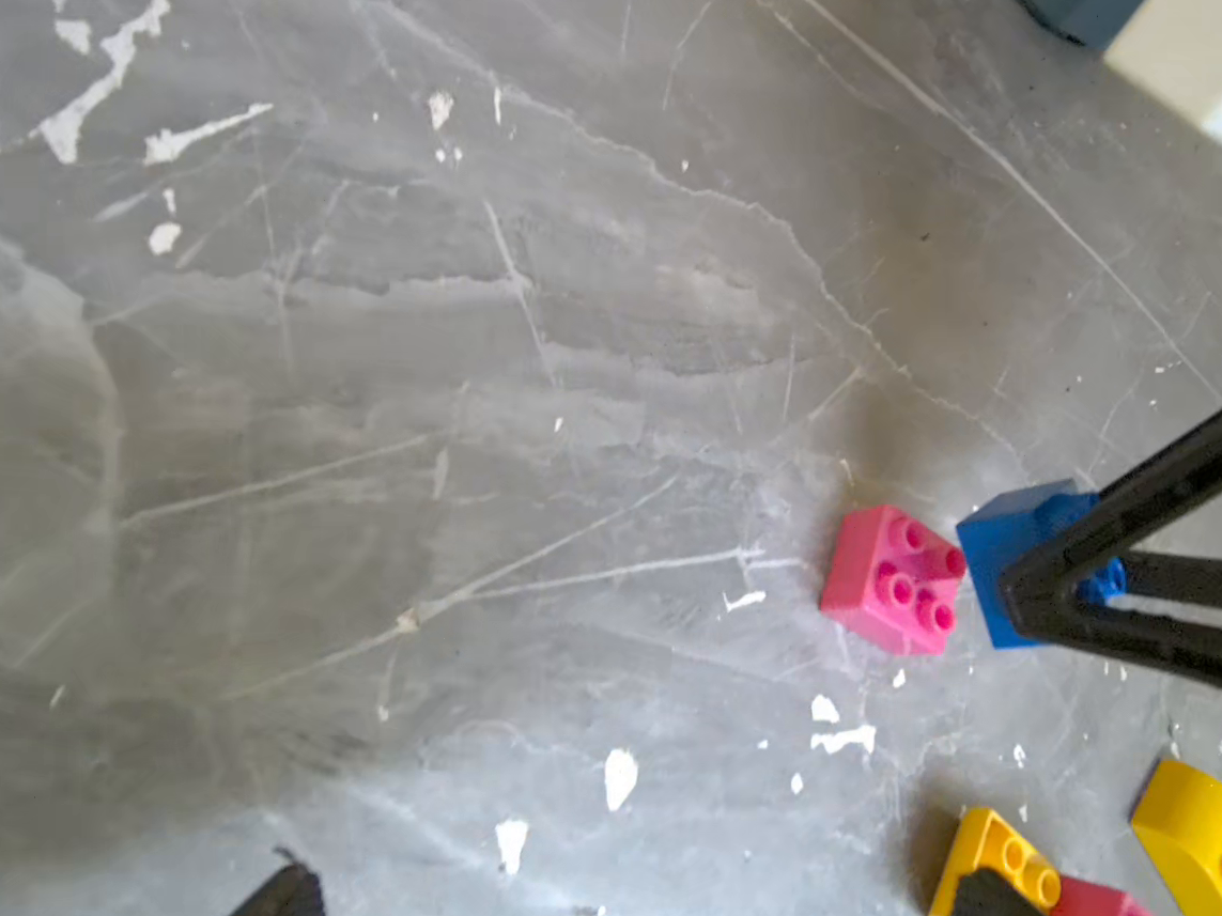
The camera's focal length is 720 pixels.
**Test: the pink square brick at (894, 577) width greater than 8 centimeters? True or false?**
false

**Next, the distance between the blue lego brick at (1037, 510) and the pink square brick at (894, 577). I need it in centimeters. Roughly is fine.**
The distance is about 4 centimeters.

